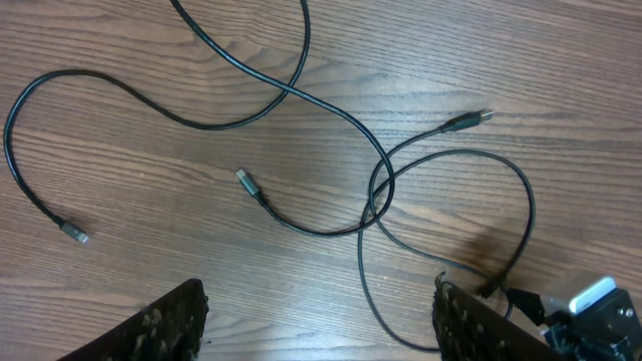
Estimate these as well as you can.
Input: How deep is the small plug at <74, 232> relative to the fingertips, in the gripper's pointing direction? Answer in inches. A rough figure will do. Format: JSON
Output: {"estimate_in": 8}
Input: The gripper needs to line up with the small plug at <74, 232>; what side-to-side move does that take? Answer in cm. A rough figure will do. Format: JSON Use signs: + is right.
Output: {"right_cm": -26}
